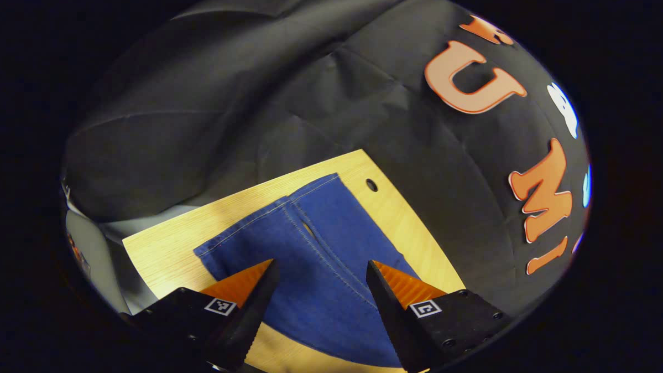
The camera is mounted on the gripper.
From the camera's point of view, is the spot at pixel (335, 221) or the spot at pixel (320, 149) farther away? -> spot at pixel (320, 149)
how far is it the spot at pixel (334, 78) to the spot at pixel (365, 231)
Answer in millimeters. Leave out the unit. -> 655
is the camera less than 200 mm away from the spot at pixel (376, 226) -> No.
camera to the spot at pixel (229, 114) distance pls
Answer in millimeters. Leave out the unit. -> 501
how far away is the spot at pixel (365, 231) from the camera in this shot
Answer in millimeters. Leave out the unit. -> 438
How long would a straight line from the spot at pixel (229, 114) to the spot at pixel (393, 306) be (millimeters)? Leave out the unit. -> 686
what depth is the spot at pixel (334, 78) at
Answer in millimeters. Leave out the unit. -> 601
